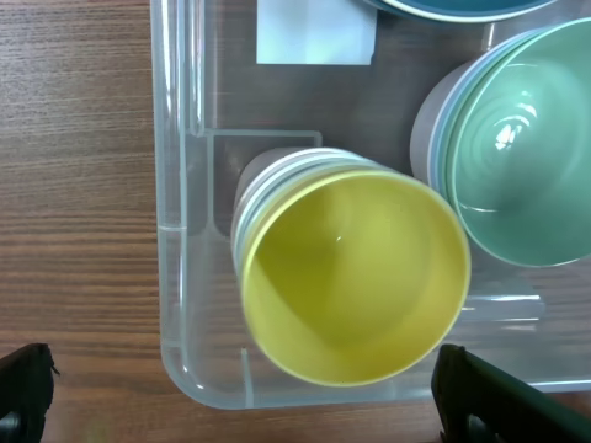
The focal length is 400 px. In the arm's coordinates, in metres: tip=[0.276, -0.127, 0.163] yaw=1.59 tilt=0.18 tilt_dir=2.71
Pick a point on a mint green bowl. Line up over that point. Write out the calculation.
Mint green bowl: pixel (544, 153)
Going straight down, the gripper lands at: (224, 196)
Gap right in the picture ≈ 0.196 m
Gap up in the picture ≈ 0.032 m
Picture right, in the arm's axes = (cos(yaw), sin(yaw)) = (cos(1.59), sin(1.59)) = (-0.019, 1.000)
Picture up, in the arm's axes = (-sin(yaw), cos(yaw)) = (-1.000, -0.019)
Move = gap right × picture right + gap up × picture up = 0.196 × (-0.019, 1.000) + 0.032 × (-1.000, -0.019) = (-0.036, 0.195) m
Target = tip + move = (0.276, -0.127) + (-0.036, 0.195) = (0.240, 0.068) m
Distance to move = √((-0.036)² + 0.195²) = 0.198 m
Already lined up (within 0.02 m)? 0.198 ≥ 0.02, so no
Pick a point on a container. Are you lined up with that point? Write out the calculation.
Container: pixel (547, 320)
Going straight down, the gripper lands at: (224, 196)
Gap right in the picture ≈ 0.256 m
Gap up in the picture ≈ -0.103 m
Picture right, in the arm's axes = (cos(yaw), sin(yaw)) = (cos(1.59), sin(1.59)) = (-0.019, 1.000)
Picture up, in the arm's axes = (-sin(yaw), cos(yaw)) = (-1.000, -0.019)
Move = gap right × picture right + gap up × picture up = 0.256 × (-0.019, 1.000) + (-0.103) × (-1.000, -0.019) = (0.098, 0.258) m
Target = tip + move = (0.276, -0.127) + (0.098, 0.258) = (0.374, 0.131) m
Distance to move = √(0.098² + 0.258²) = 0.276 m
Lined up (within 0.02 m)? 0.276 ≥ 0.02, so no
